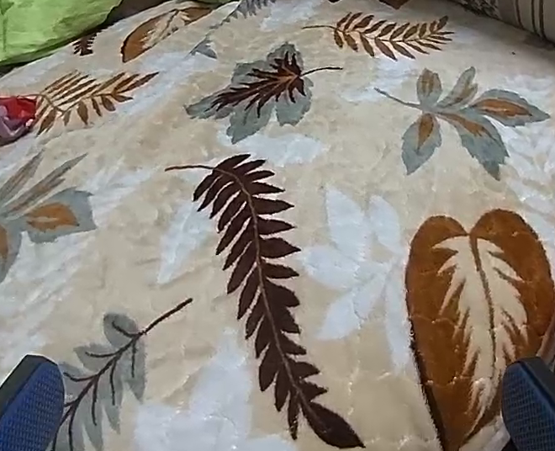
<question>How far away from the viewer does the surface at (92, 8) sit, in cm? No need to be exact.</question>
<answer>Around 65 cm.</answer>
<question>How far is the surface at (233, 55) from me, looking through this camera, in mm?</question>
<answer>532 mm, roughly.</answer>
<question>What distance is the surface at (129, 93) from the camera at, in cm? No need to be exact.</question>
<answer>Roughly 49 cm from the viewpoint.</answer>
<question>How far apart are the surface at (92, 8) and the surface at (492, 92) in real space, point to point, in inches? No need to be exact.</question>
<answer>My estimate is 21 in.</answer>
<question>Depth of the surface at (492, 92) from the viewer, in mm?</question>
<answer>Close to 430 mm.</answer>
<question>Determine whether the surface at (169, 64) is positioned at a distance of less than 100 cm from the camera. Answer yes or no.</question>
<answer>Yes.</answer>
